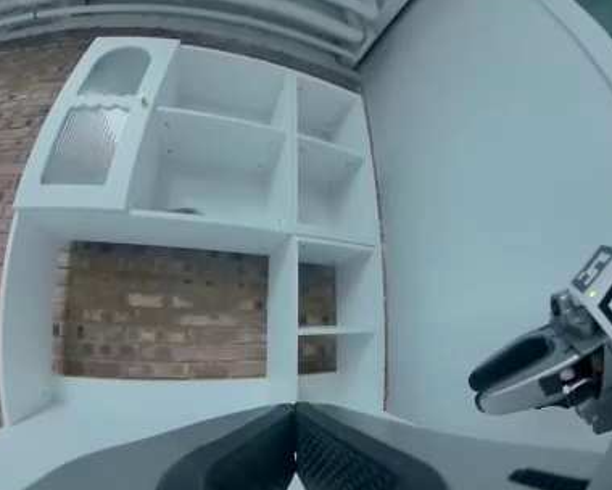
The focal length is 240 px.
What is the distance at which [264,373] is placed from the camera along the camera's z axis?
0.787 m

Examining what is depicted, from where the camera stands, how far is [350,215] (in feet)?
2.968

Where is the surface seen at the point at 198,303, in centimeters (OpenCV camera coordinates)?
(-36.7, 19.3, 76.6)

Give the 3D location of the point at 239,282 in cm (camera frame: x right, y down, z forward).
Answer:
(-24.1, 13.3, 84.7)

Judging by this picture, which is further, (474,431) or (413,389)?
(413,389)

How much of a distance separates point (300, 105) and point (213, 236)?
68.9 cm

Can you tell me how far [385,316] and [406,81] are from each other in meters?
1.251

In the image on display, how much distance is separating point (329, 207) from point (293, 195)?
1.213 feet

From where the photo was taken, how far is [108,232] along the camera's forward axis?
0.576m

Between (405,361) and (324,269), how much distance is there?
1.821 feet

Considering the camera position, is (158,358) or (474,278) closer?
(158,358)

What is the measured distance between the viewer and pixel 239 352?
774 mm

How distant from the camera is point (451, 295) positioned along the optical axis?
0.844m

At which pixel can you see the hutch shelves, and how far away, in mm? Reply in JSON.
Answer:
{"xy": [250, 157], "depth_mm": 834}

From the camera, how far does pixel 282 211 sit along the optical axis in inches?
27.35

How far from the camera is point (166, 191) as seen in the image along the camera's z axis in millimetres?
768

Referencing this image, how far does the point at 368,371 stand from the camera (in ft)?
2.225

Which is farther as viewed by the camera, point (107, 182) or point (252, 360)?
point (252, 360)
